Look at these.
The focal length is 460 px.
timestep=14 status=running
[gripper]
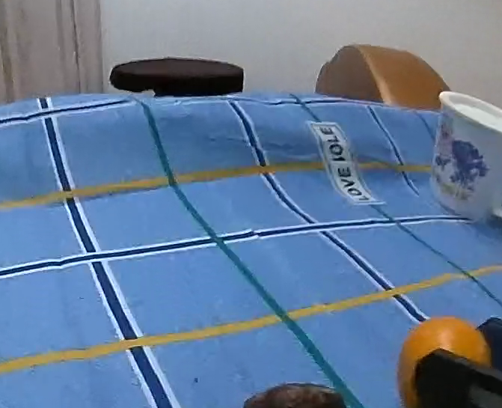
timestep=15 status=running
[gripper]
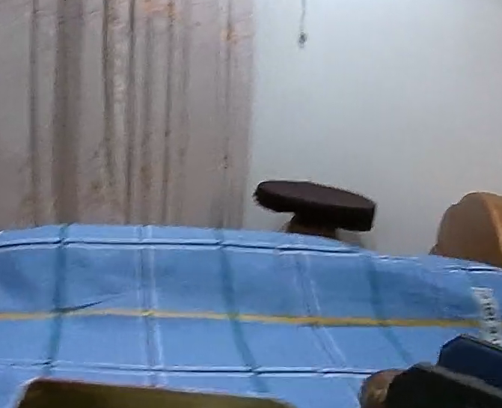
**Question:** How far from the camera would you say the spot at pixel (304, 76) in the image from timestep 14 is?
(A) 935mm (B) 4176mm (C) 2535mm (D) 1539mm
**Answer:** (C) 2535mm

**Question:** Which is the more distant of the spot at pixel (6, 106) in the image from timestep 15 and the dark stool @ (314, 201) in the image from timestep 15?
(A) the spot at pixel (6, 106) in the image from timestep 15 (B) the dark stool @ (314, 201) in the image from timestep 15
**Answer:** (B) the dark stool @ (314, 201) in the image from timestep 15

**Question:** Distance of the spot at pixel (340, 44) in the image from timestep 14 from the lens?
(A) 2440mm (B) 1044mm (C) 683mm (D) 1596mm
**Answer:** (A) 2440mm

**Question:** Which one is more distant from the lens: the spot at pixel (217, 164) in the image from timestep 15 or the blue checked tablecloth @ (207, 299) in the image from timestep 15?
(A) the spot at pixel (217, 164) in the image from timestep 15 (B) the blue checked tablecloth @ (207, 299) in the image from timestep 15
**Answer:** (A) the spot at pixel (217, 164) in the image from timestep 15

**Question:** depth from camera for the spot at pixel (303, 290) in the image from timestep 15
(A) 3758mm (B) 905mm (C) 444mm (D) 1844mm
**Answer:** (C) 444mm

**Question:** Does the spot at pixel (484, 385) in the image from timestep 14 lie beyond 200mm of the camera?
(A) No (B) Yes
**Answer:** (A) No

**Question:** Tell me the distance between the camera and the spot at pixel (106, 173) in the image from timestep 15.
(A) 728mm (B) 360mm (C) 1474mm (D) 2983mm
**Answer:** (C) 1474mm

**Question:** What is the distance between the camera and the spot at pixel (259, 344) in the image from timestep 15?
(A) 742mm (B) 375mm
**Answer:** (B) 375mm

